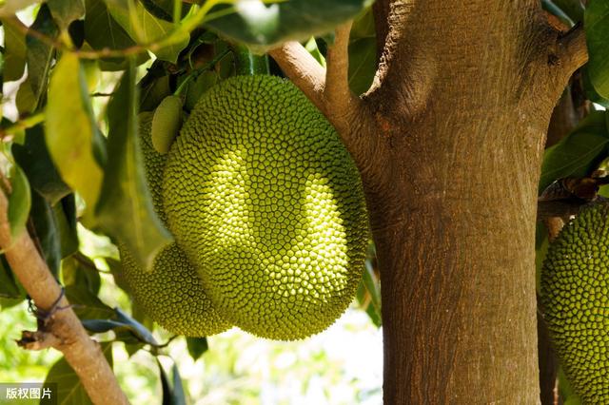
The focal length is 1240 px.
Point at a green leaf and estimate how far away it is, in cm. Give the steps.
Pixel: (128, 181)
Endpoints: (123, 76), (142, 266)
Size in the image = √((142 - 123)² + (266 - 76)²) = 191 px
Actual size ≈ 17.8 cm
Distance = focal length × actual size / size in the image = 1240 × 17.8 / 191 = 115.6 cm
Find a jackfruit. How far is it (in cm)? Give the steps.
Pixel: (267, 207)
Endpoints: (229, 80), (305, 335)
Size in the image = √((305 - 229)² + (335 - 80)²) = 266 px
Actual size ≈ 36.5 cm
Distance = focal length × actual size / size in the image = 1240 × 36.5 / 266 = 170.2 cm
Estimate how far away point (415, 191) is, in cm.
161.8
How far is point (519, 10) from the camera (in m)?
1.65
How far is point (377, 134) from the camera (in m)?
1.63
